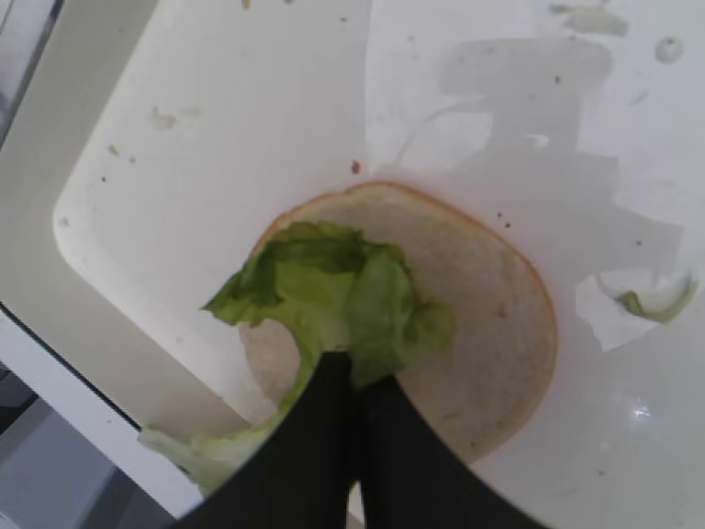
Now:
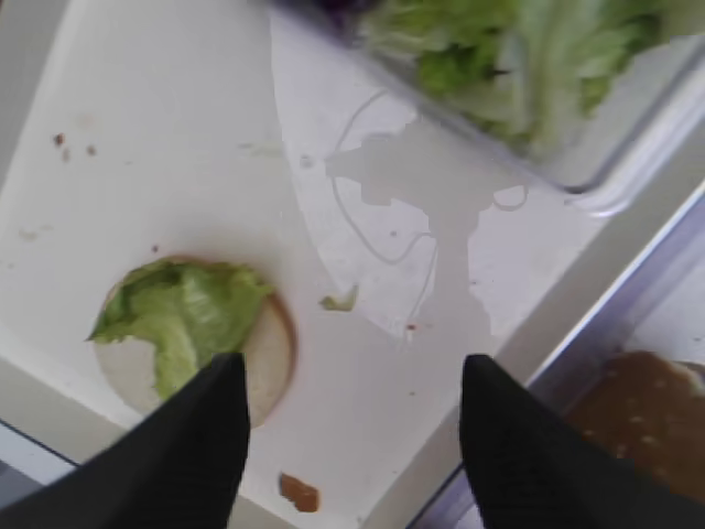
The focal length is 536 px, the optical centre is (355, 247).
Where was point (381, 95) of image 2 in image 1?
out of view
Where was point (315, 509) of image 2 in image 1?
out of view
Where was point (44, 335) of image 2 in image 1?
[159, 270]
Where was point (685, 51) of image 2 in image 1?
out of view
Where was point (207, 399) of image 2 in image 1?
on the gripper
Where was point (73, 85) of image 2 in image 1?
out of view
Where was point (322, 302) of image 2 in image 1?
[620, 300]
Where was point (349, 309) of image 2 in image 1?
[666, 320]
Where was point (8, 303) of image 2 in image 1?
[117, 215]
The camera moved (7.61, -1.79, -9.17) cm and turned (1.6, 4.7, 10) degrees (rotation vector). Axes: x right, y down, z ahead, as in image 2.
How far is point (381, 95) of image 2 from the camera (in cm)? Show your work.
Same point in image 1: out of view, so can't triangulate
Estimated depth ≈ 21.2 cm
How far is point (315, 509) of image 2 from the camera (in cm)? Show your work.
Same point in image 1: out of view, so can't triangulate
Estimated depth ≈ 28.1 cm
